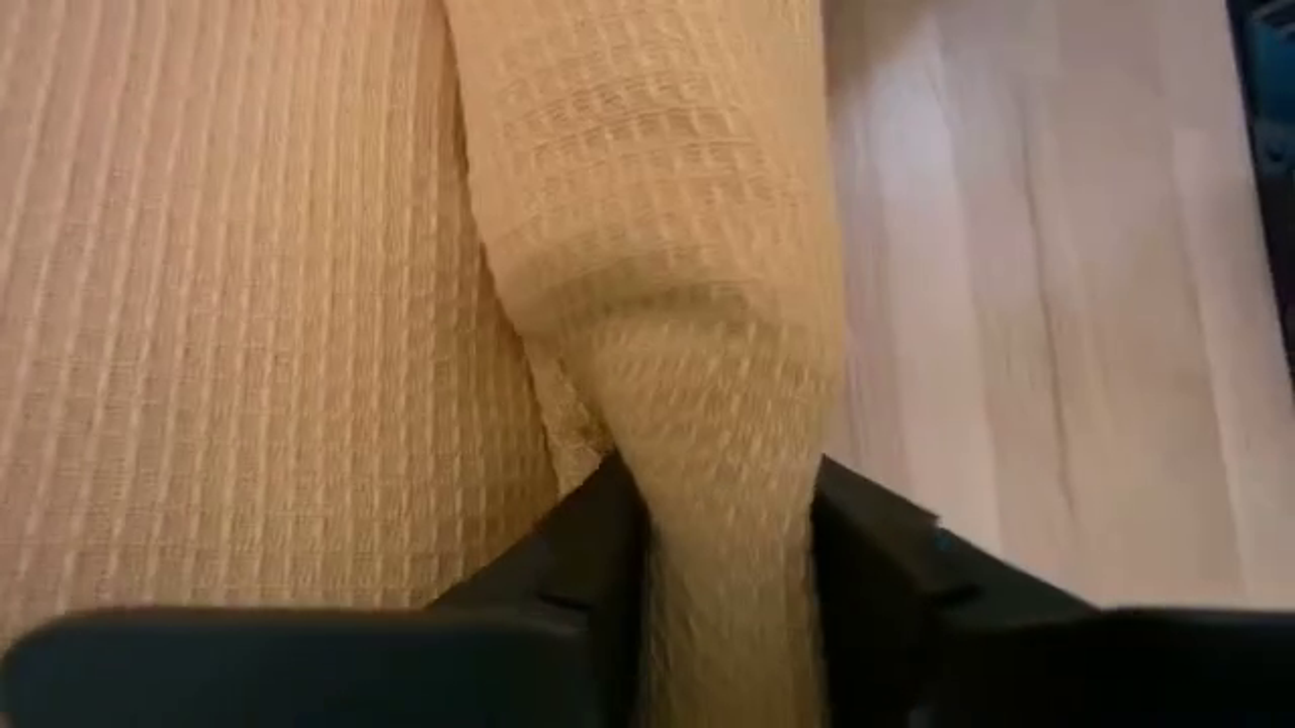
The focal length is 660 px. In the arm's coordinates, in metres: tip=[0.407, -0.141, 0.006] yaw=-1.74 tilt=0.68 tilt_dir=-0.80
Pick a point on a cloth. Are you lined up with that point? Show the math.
Cloth: at (419, 233)
Where the gripper would land if lowered vertically: (674, 486)
Error right in the picture ≈ -0.048 m
Error up in the picture ≈ 0.042 m
Picture right, in the arm's axes = (cos(yaw), sin(yaw)) = (cos(-1.74), sin(-1.74)) = (-0.168, -0.986)
Picture up, in the arm's axes = (-sin(yaw), cos(yaw)) = (0.986, -0.168)
Move = error right × picture right + error up × picture up = -0.048 × (-0.168, -0.986) + 0.042 × (0.986, -0.168) = (0.049, 0.040) m
Goal = tip + move = (0.407, -0.141) + (0.049, 0.040) = (0.456, -0.101) m
Distance to move = √(0.049² + 0.040²) = 0.063 m
Lined up (within 0.02 m)? 0.063 ≥ 0.02, so no
